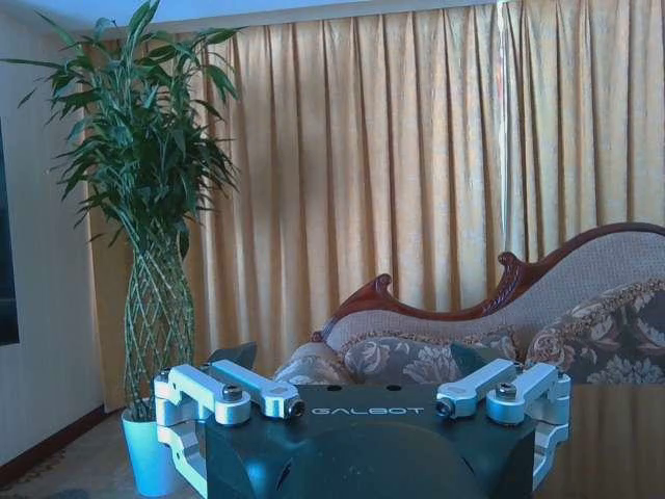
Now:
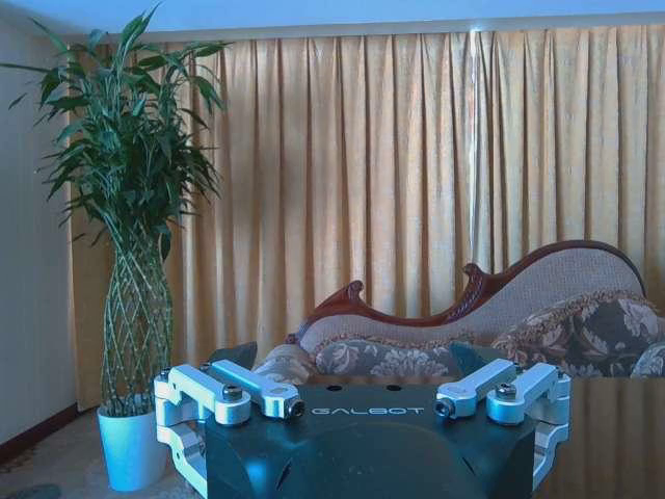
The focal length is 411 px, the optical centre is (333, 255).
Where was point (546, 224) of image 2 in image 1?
[584, 207]
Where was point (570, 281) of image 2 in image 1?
[619, 267]
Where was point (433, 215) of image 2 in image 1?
[462, 202]
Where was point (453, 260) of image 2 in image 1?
[485, 249]
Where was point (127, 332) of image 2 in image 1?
[148, 334]
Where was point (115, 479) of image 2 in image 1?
[142, 484]
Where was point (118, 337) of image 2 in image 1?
[140, 339]
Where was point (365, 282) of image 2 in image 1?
[392, 275]
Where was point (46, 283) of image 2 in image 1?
[67, 285]
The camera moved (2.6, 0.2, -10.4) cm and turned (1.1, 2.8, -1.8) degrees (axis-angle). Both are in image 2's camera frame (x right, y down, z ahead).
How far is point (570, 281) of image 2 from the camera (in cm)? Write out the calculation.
Same point in image 1: (619, 267)
Lens distortion: small
Corrected for the turn = (619, 267) rotated by (-1.1, -2.8, 1.8) degrees = (590, 283)
Disparity in x = 590 − 570 = 20 px
Pixels from centre = 590 − 333 = 257 px
Depth = (focal length × move right − pixels from centre × move ahead) ÷ disparity = (411 × 2.6 − 257 × (-10.4)) ÷ 20 = (1068.6 − (-2672.8)) ÷ 20 = 3741.4 ÷ 20 = 187.1 cm
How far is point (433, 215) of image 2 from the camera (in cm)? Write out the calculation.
Same point in image 1: (462, 202)
Lens distortion: small
Corrected for the turn = (462, 202) rotated by (-1.1, -2.8, 1.8) degrees = (441, 214)
Disparity in x = 441 − 433 = 8 px, too small to triangulate
Depth ≈ 248.0 cm
